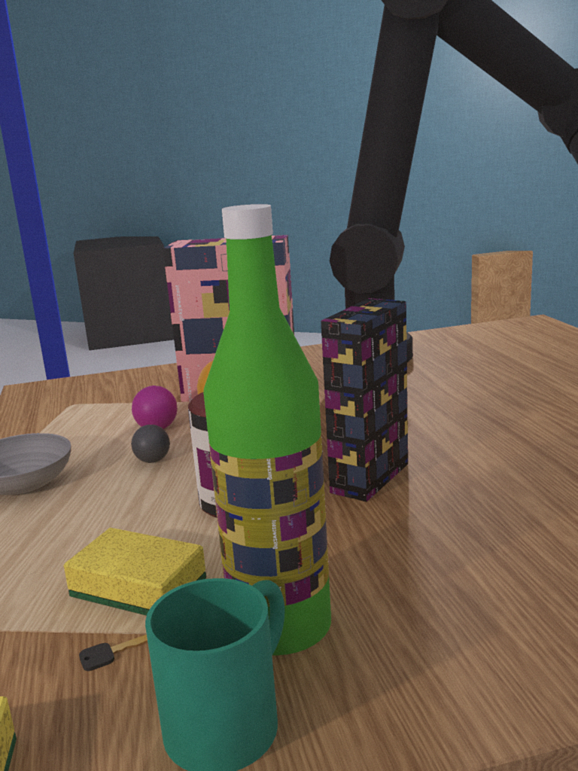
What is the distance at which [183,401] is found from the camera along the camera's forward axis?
40.03 inches

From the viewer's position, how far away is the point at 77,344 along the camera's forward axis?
4.034 metres

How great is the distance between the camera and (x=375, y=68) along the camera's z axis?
99.1 centimetres

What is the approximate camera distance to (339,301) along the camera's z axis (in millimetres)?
3831

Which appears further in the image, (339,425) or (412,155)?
(412,155)

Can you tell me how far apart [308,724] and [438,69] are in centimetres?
332.0

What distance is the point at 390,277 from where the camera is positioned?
3.433ft

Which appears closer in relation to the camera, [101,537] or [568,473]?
[101,537]

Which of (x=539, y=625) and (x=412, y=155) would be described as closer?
(x=539, y=625)

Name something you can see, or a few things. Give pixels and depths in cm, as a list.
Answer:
- mug [220, 684]: 40.5 cm
- bottle [267, 440]: 46.2 cm

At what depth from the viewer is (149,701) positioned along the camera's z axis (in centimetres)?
48.4

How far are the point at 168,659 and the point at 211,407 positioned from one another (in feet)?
0.499

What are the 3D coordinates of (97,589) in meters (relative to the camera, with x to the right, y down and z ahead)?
(-0.150, 0.160, 0.580)

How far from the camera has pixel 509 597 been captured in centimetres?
56.2

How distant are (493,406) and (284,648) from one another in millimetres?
512

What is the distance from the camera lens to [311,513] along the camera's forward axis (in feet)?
1.618

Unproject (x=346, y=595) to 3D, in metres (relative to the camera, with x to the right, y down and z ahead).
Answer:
(0.045, 0.164, 0.577)

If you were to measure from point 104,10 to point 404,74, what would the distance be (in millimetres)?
3389
